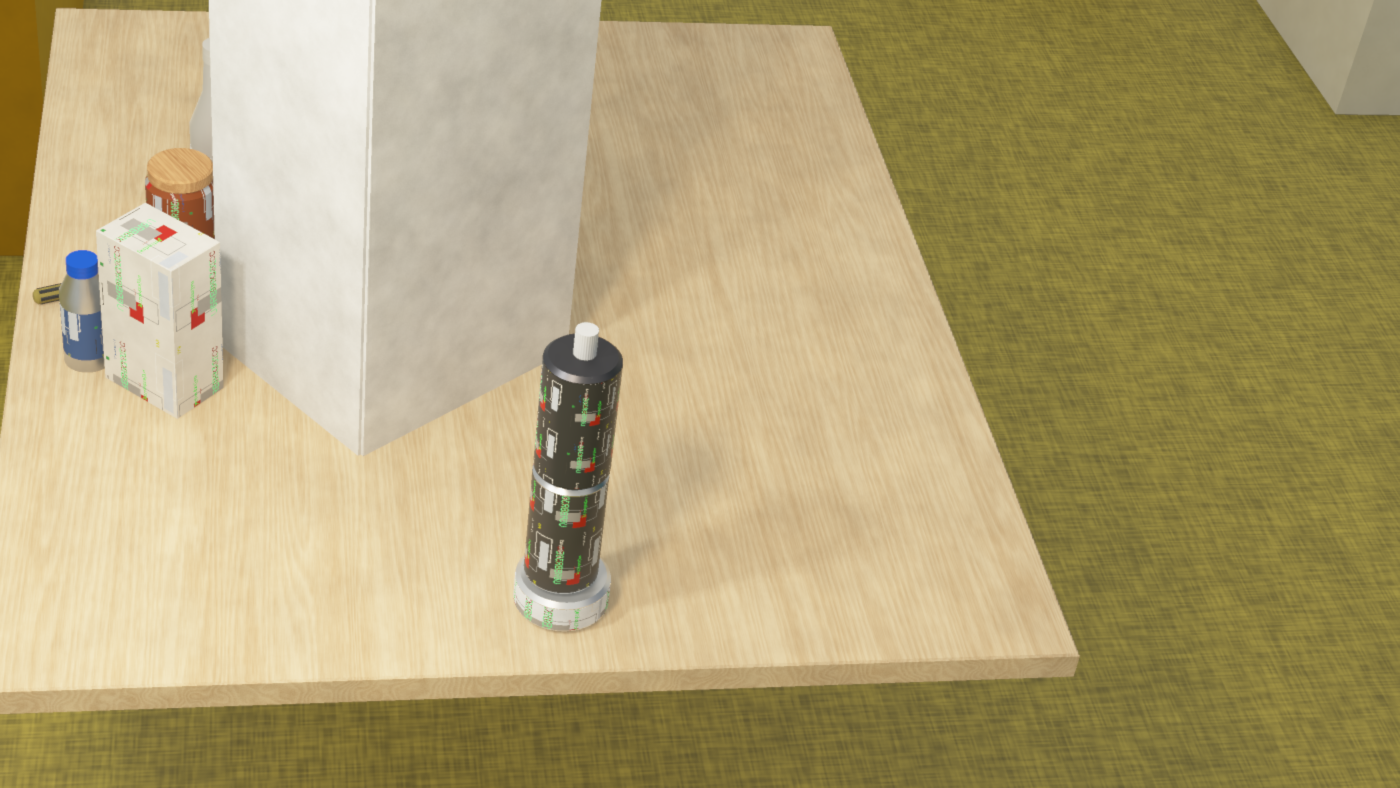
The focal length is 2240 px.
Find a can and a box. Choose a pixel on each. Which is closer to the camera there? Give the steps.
Can: pixel (577, 414), depth ≈ 182.2 cm
Box: pixel (161, 309), depth ≈ 206.1 cm
Depths: 182.2 < 206.1
Closer to the camera: can
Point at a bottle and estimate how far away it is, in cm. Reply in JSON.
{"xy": [82, 313], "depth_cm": 212.6}
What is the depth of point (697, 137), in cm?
263.2
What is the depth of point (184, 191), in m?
2.21
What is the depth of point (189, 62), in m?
2.63
